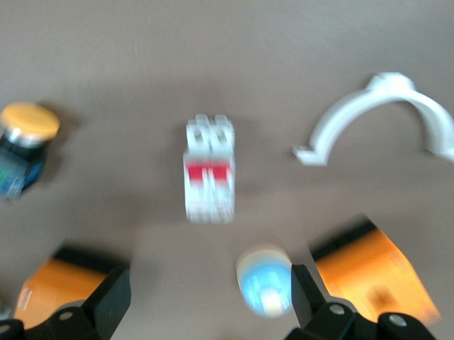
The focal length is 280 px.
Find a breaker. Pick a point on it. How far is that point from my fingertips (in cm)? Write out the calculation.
Where the fingertips would meet: pixel (210, 270), depth ≈ 16.4 cm
Breaker: pixel (208, 157), depth ≈ 20.2 cm
Ahead = object depth - fingertip depth = 20.2 - 16.4 = 3.8 cm
Right of the fingertips ≈ -0.4 cm
Down from the fingertips ≈ -7.0 cm
Distance = √(ahead² + right² + down²) = √(3.8² + (-0.4)² + (-7.0)²) = 8.0 cm
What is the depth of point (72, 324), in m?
0.099
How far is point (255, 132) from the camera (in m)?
0.253
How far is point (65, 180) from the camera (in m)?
0.268
